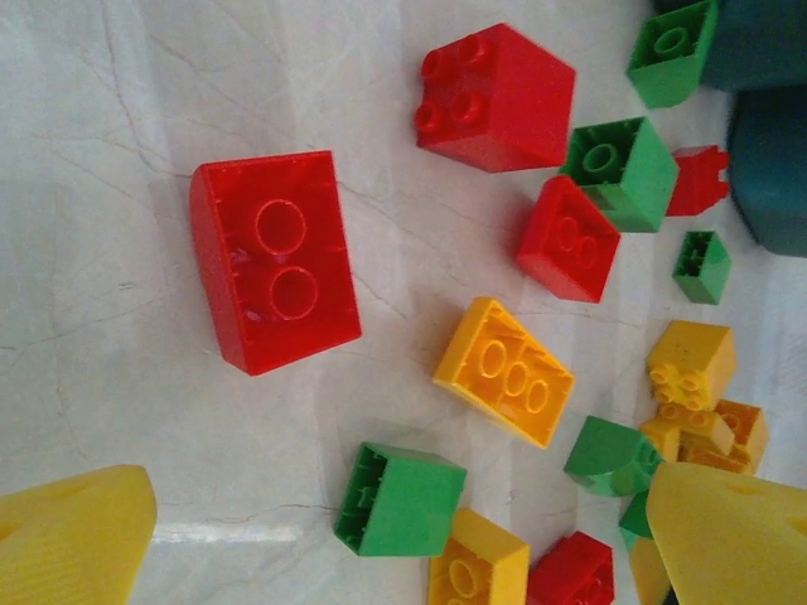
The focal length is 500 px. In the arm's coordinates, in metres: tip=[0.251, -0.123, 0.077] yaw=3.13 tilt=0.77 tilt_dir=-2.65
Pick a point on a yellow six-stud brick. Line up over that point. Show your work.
Yellow six-stud brick: pixel (505, 371)
Where the gripper would land: (258, 410)
Error right in the image: about 0.080 m
Error up in the image: about 0.002 m
Image right, in the arm's axes = (cos(yaw), sin(yaw)) = (cos(3.13), sin(3.13)) = (-1.000, 0.012)
Image up, in the arm's axes = (-sin(yaw), cos(yaw)) = (-0.012, -1.000)
Move = error right * image right + error up * image up = 0.080 * (-1.000, 0.012) + 0.002 * (-0.012, -1.000) = (-0.080, -0.001) m
New position = tip + move = (0.251, -0.123) + (-0.080, -0.001) = (0.171, -0.124) m
Length of the move = sqrt((-0.080)^2 + (-0.001)^2) = 0.080 m
Lined up before the move (within 0.02 m)? 0.080 >= 0.02, so no
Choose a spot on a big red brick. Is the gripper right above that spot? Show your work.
Big red brick: pixel (271, 259)
Where the gripper would land: (258, 410)
Error right in the image: about -0.005 m, after correcting for the viewing angle (in raw pixels, the point is right of the landing spot)
Error up in the image: about 0.043 m
Image right, in the arm's axes = (cos(yaw), sin(yaw)) = (cos(3.13), sin(3.13)) = (-1.000, 0.012)
Image up, in the arm's axes = (-sin(yaw), cos(yaw)) = (-0.012, -1.000)
Move = error right * image right + error up * image up = -0.005 * (-1.000, 0.012) + 0.043 * (-0.012, -1.000) = (0.004, -0.043) m
New position = tip + move = (0.251, -0.123) + (0.004, -0.043) = (0.255, -0.166) m
Length of the move = sqrt(0.004^2 + (-0.043)^2) = 0.043 m
Lined up (within 0.02 m)? 0.043 >= 0.02, so no
